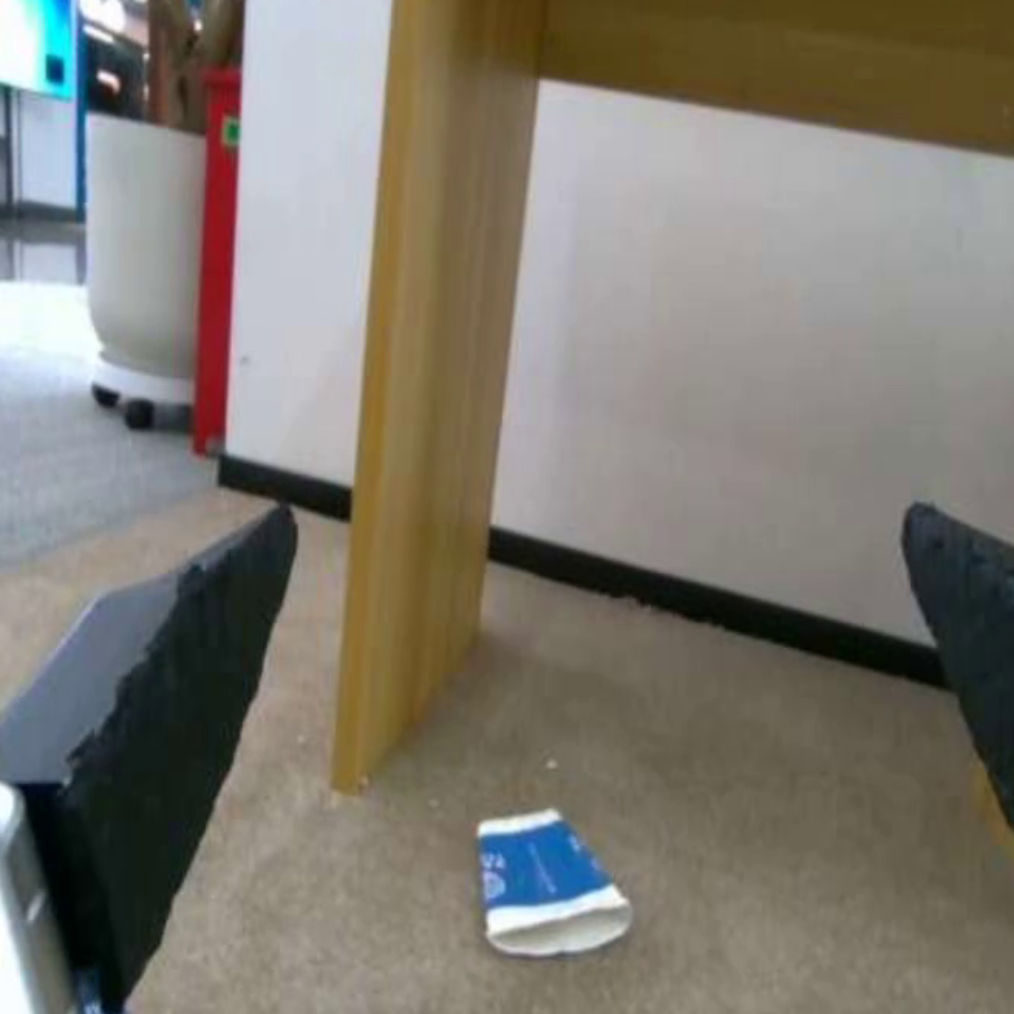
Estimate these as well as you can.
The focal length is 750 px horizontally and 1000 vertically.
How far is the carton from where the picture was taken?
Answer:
23.0 inches.
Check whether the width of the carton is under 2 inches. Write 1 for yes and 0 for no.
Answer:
0
